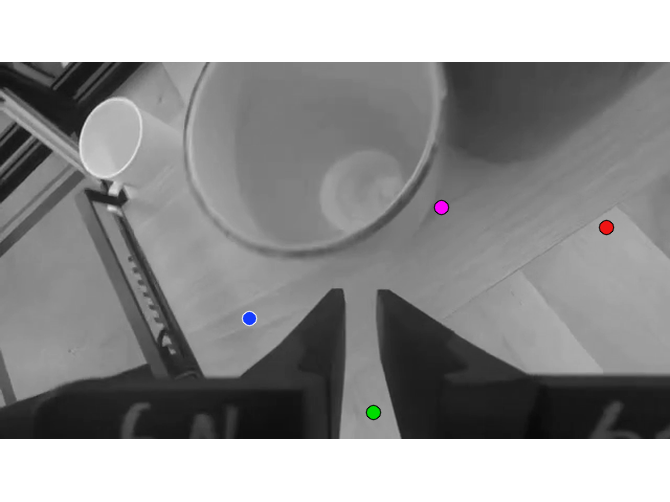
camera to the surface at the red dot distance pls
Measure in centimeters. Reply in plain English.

Estimated at 28.9 cm.

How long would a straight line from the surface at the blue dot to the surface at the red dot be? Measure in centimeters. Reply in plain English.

Around 30.2 cm.

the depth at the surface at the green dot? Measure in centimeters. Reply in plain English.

It's about 24.0 cm away.

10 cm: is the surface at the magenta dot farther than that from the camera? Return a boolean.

true

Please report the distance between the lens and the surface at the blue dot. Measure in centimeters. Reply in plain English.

21.9 cm or so.

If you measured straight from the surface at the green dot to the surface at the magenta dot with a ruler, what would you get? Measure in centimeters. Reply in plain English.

The distance is about 15.1 cm.

